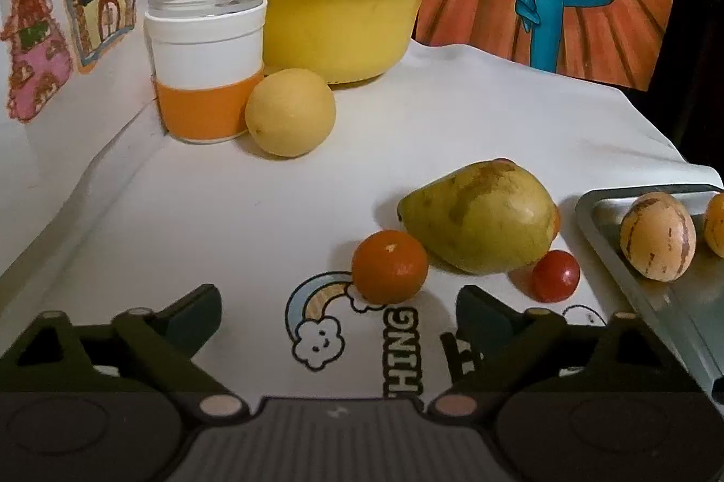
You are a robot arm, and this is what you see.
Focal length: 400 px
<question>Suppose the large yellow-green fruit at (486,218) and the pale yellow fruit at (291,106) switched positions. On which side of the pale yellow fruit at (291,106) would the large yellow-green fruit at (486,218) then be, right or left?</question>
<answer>left</answer>
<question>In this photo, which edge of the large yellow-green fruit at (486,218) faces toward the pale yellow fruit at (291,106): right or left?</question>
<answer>left</answer>
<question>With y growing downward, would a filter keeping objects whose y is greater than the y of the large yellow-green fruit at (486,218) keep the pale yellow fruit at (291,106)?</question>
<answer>no</answer>
